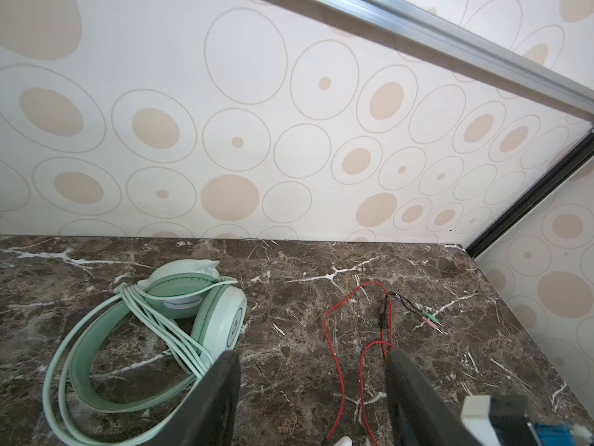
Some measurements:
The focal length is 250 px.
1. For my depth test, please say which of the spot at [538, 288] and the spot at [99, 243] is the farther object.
The spot at [538, 288].
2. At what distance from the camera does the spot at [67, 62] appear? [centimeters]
29.8 cm.
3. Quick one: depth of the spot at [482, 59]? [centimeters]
34.2 cm.
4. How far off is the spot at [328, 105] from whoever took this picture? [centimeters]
38.8 cm.
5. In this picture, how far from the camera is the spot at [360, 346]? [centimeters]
45.3 cm.
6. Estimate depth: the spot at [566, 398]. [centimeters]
49.3 cm.
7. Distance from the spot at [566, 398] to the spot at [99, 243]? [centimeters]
96.7 cm.
